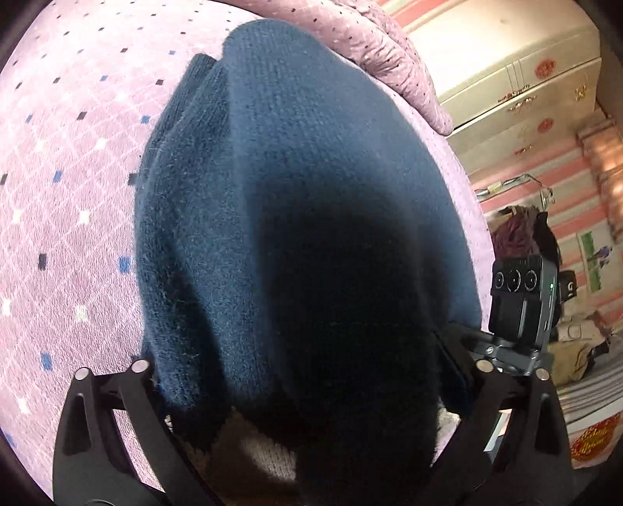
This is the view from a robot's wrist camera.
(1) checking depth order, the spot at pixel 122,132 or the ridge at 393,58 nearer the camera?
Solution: The spot at pixel 122,132 is closer to the camera.
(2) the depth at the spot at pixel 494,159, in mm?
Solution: Close to 1569 mm.
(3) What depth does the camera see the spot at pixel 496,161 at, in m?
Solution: It's about 1.606 m away.
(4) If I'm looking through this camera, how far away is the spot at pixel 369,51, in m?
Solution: Depth: 0.418 m.
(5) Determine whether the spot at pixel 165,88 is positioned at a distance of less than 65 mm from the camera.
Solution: no
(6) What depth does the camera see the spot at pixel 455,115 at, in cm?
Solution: 108.2 cm, roughly.
